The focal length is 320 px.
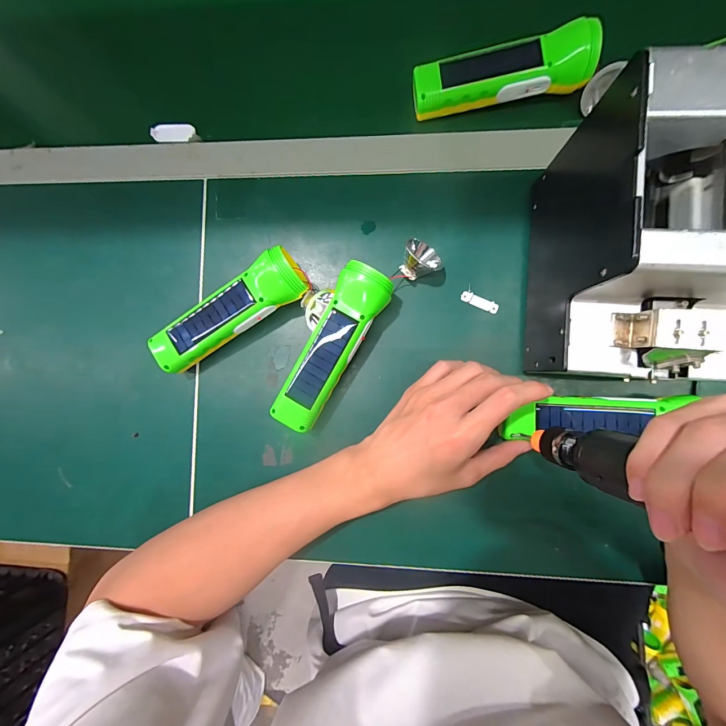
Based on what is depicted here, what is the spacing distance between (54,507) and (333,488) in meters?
0.322

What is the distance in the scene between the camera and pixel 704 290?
0.739 ft

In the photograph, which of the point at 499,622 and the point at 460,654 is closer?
the point at 460,654

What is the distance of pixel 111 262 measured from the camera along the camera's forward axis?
1.194ft

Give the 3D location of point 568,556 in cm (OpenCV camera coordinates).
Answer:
(19.2, 18.1, 30.3)

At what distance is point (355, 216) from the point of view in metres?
0.339

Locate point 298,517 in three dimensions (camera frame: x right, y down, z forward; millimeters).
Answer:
(-55, 133, 277)

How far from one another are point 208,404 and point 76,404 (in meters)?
0.146

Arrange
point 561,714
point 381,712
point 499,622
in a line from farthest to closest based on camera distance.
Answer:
point 499,622
point 561,714
point 381,712

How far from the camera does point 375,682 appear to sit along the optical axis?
26.3cm

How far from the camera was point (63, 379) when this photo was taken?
13.63 inches

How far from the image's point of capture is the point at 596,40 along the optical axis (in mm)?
283

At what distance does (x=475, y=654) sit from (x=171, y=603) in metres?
0.269

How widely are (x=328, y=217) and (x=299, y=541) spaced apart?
0.316 meters

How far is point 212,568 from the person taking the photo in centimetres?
26.5

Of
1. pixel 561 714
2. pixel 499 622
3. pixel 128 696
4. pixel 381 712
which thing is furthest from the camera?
pixel 499 622

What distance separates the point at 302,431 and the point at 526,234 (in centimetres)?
28.7

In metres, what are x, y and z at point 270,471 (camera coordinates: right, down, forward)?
(-0.094, 0.111, 0.330)

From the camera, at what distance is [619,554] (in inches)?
11.62

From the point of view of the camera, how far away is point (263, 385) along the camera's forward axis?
338mm

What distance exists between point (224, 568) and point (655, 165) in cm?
44.8

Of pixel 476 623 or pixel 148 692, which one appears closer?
pixel 148 692
